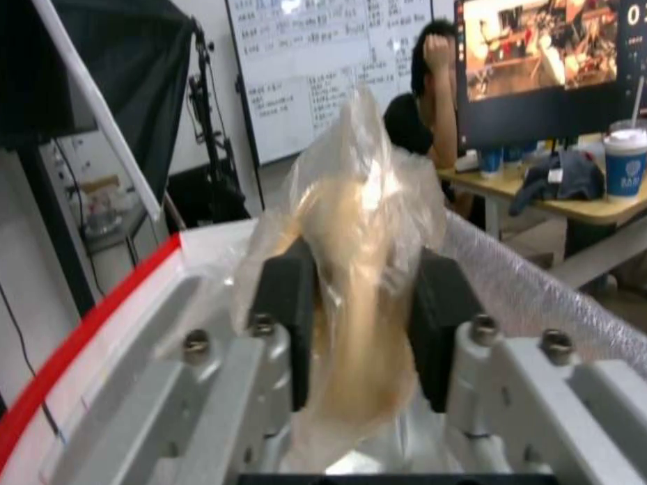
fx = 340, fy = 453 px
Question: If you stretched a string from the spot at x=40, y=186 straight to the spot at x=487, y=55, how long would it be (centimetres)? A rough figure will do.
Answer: 140

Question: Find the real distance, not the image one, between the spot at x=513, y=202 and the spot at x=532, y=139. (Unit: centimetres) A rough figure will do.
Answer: 20

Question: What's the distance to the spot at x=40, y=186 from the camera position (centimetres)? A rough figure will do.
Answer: 99

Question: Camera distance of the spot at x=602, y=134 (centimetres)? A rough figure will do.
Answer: 100

